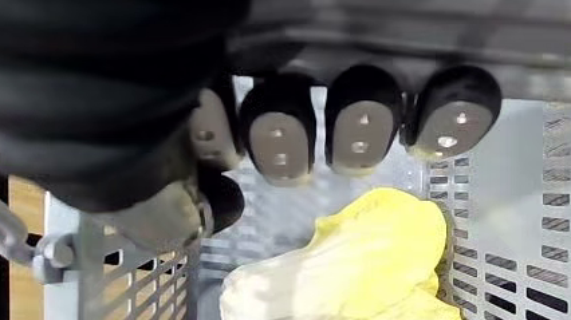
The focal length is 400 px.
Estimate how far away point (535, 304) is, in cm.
23.8
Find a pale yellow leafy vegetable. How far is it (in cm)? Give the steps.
Position in the image: (362, 280)
Edge pixels: (224, 283), (441, 256)
Span in the image = √((441 - 224)² + (283 - 256)²) = 219 px
Physical span ≈ 16.8 cm
Depth = focal length × physical span / span in the image = 400 × 16.8 / 219 = 30.7 cm
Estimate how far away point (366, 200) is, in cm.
32.8
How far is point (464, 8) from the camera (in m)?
0.067
